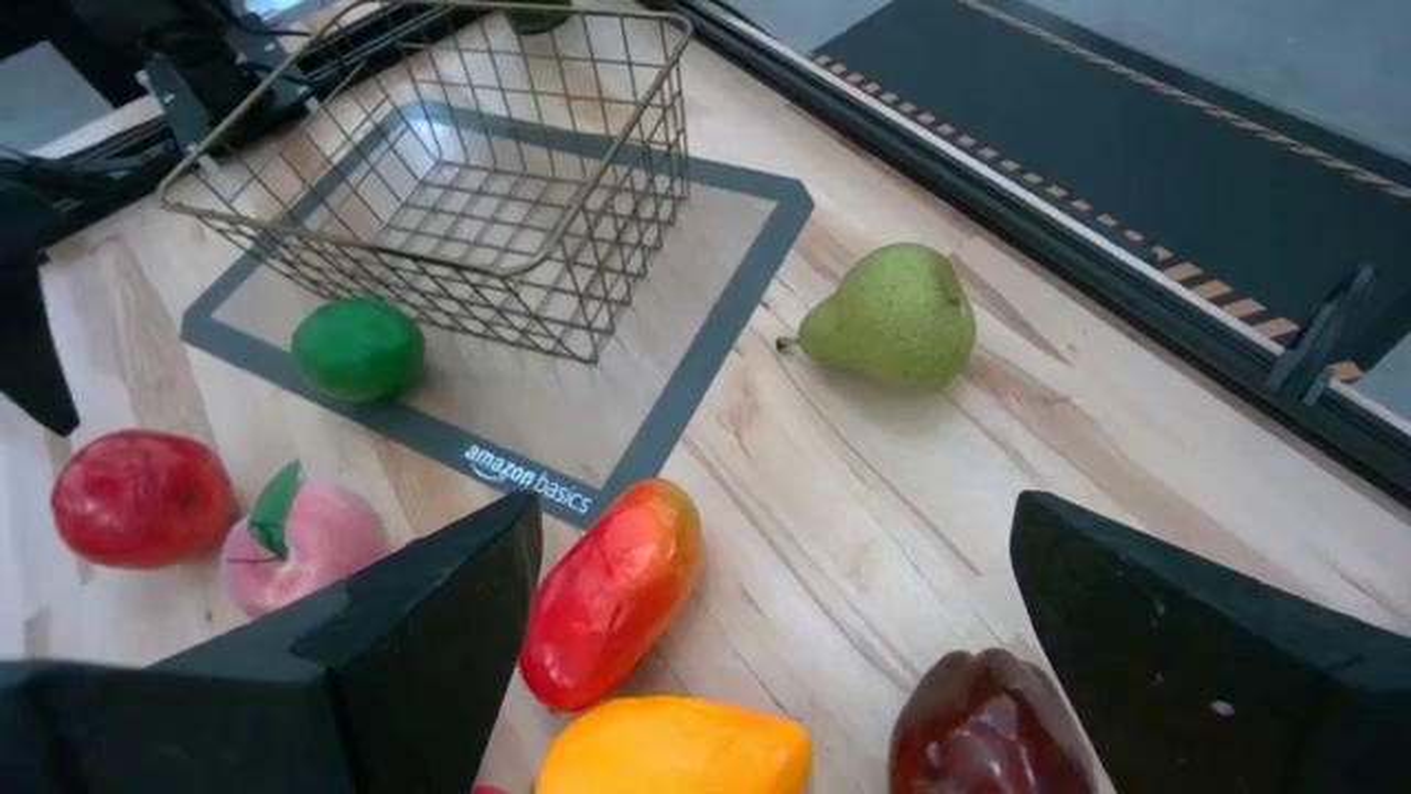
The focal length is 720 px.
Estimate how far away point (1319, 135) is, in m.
1.547
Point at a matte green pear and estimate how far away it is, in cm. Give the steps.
Position in the image: (889, 329)
Opposite edges: (837, 293), (973, 337)
Size in the image = sqrt((973 - 837)^2 + (337 - 293)^2) = 143 px
Physical size: about 7.5 cm
Distance from the camera = focal length * physical size / size in the image = 720 * 7.5 / 143 = 37.8 cm
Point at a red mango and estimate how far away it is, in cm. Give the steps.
Position in the image: (614, 592)
Opposite edges: (532, 690), (692, 501)
Size in the image = sqrt((692 - 532)^2 + (690 - 501)^2) = 248 px
Physical size: about 11.1 cm
Distance from the camera = focal length * physical size / size in the image = 720 * 11.1 / 248 = 32.2 cm
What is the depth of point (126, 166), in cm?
63.9
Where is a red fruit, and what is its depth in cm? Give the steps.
Position in the image: (144, 497)
Opposite edges: (119, 431), (163, 565)
Size in the image = sqrt((163 - 119)^2 + (565 - 431)^2) = 141 px
Physical size: about 7.8 cm
Distance from the camera = focal length * physical size / size in the image = 720 * 7.8 / 141 = 39.8 cm
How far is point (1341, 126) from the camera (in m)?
1.553
